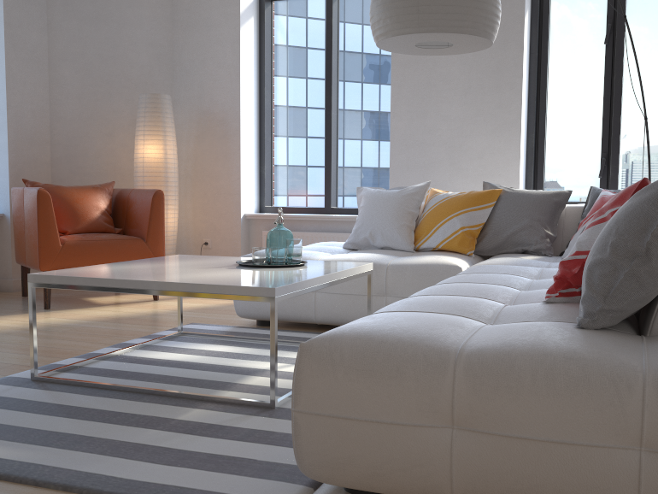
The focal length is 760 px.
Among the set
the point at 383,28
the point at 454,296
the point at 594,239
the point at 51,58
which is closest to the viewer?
the point at 594,239

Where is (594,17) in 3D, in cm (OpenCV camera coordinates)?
(201, -174, 572)

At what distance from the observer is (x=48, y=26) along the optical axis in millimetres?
6153

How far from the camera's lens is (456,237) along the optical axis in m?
4.44

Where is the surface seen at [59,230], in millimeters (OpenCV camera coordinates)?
(-1864, -114, 5310)

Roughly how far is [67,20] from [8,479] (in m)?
4.99

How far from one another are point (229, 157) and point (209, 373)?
3474mm

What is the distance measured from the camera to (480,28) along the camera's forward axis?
3285mm

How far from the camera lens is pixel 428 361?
1.77 meters

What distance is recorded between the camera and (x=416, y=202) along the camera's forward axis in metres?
4.73

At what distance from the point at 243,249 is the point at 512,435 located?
194 inches

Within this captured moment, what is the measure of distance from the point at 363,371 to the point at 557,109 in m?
4.59

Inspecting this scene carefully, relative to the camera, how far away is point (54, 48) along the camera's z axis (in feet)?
20.3

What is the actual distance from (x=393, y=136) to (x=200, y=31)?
6.31ft

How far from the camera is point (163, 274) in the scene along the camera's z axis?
3.06 metres

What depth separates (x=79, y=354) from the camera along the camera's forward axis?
365cm

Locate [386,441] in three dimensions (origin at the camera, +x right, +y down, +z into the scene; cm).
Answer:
(14, 46, 180)

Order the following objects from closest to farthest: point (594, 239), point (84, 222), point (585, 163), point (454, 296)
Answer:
point (594, 239)
point (454, 296)
point (84, 222)
point (585, 163)

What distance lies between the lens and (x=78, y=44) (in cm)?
625

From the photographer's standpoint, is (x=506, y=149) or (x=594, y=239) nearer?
(x=594, y=239)

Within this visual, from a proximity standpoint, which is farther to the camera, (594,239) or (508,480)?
(594,239)

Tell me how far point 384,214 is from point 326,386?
2918 millimetres

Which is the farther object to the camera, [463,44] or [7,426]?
[463,44]
